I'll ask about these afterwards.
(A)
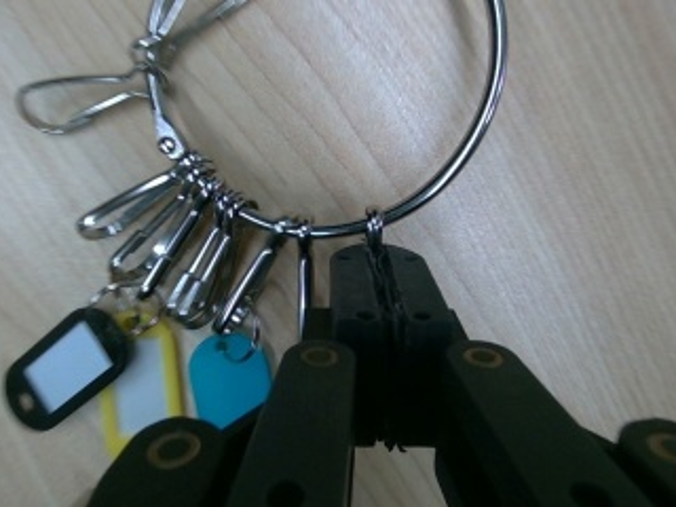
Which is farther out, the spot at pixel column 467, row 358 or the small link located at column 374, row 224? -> the small link located at column 374, row 224
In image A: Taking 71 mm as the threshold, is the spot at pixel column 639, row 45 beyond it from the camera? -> yes
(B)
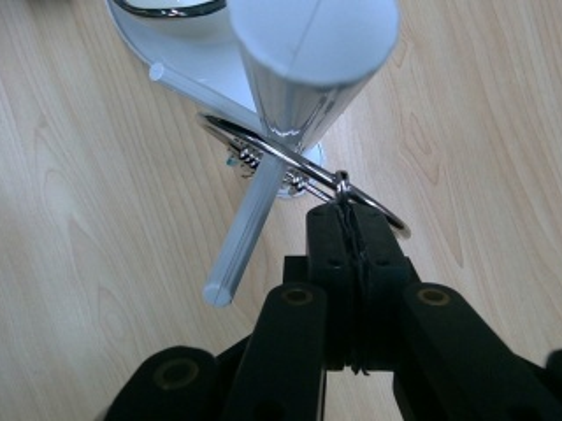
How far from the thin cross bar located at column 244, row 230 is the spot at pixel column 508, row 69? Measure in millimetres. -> 304 mm
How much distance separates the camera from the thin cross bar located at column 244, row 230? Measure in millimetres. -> 94 mm
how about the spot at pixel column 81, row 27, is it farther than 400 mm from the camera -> no
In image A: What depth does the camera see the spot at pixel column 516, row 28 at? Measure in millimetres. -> 116 mm
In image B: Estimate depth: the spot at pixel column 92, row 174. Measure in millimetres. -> 302 mm
